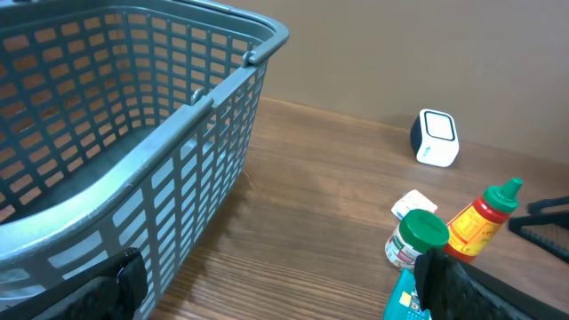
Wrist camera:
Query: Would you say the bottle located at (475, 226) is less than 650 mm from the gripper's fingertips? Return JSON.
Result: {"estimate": true}
